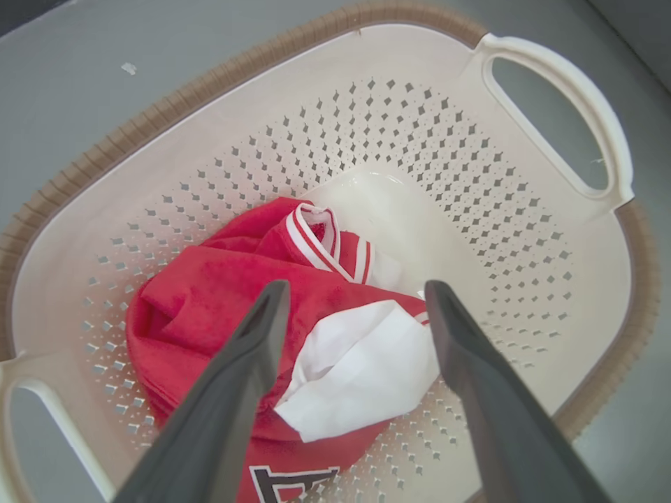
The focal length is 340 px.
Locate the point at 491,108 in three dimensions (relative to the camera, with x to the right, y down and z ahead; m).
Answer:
(0.086, -0.079, 0.181)

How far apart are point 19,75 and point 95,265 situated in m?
0.304

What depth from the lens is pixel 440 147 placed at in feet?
0.746

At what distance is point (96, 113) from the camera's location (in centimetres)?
36.4

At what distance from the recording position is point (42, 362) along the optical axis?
0.632 ft

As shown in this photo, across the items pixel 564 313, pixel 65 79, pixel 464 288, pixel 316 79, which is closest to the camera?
pixel 564 313

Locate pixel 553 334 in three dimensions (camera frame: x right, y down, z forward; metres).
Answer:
(0.118, 0.046, 0.177)

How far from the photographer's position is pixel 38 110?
363 mm

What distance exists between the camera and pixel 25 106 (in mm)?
364

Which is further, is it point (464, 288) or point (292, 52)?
point (464, 288)

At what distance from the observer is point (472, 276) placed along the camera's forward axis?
258 mm

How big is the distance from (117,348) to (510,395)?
248 mm

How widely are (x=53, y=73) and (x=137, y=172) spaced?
289 millimetres

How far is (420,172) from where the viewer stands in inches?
10.21

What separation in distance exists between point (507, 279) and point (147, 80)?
401 millimetres

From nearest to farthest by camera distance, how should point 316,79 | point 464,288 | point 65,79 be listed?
point 316,79 → point 464,288 → point 65,79

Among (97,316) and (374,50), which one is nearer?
(374,50)

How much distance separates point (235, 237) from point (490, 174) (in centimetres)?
17.6

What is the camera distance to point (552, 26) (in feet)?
1.089

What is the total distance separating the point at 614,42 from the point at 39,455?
2.071 ft

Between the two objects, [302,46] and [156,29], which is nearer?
[302,46]

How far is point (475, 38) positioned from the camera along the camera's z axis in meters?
0.162

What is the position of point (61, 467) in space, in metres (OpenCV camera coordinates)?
(-0.226, 0.178, 0.295)
